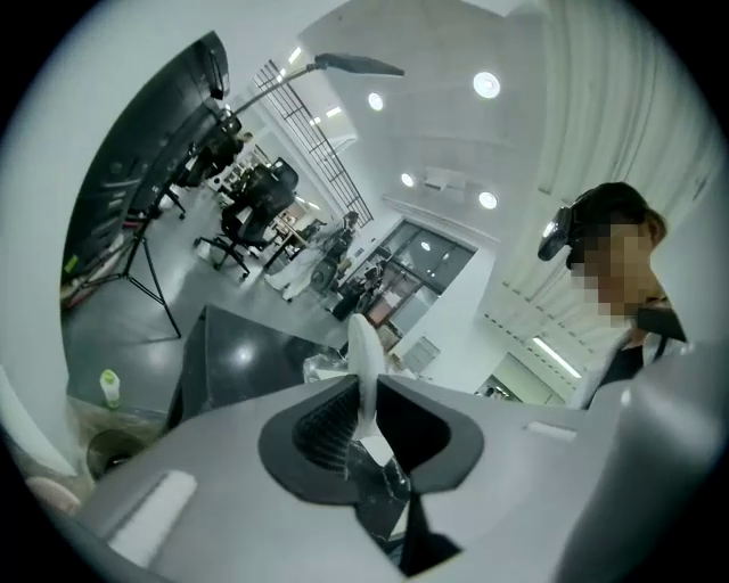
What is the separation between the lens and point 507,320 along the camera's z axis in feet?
9.842

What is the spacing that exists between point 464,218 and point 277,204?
5.545 meters

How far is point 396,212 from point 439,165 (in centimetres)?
255.7

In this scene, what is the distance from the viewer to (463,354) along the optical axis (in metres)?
3.711

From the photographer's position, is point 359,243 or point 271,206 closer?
point 271,206

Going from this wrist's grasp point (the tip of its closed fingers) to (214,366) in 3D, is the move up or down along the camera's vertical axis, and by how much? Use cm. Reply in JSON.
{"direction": "down", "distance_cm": 7.3}

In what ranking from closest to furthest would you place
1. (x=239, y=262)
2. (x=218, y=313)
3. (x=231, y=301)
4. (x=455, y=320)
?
(x=218, y=313) < (x=231, y=301) < (x=239, y=262) < (x=455, y=320)

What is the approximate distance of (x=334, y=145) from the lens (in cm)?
479.9

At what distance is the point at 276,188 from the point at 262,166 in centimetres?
25.9

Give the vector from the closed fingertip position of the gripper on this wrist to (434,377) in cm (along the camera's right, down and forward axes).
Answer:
(172.8, 206.2, 366.6)

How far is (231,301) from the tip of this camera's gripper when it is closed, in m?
1.519

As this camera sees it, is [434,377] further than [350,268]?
No

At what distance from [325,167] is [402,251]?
12.630 feet

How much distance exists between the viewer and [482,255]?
14.435ft

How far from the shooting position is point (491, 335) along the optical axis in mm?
3587

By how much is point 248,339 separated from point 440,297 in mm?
4803

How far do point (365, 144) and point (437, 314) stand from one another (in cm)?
605.1

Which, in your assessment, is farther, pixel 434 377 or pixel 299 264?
pixel 434 377

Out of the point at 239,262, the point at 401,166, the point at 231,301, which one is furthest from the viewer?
the point at 401,166

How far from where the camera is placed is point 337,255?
6.901 ft

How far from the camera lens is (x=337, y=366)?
1.858 ft

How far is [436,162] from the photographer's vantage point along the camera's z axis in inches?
162.96

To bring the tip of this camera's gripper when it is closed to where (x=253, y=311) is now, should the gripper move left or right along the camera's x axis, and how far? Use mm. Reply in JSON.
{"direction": "left", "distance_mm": 978}

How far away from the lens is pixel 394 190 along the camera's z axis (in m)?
6.331

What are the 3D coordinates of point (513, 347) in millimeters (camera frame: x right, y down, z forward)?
(3571, 1352, 3227)

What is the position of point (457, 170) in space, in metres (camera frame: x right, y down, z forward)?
(2.611, -3.394, 3.848)

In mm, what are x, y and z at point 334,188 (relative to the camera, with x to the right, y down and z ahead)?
(-990, -3482, 5228)
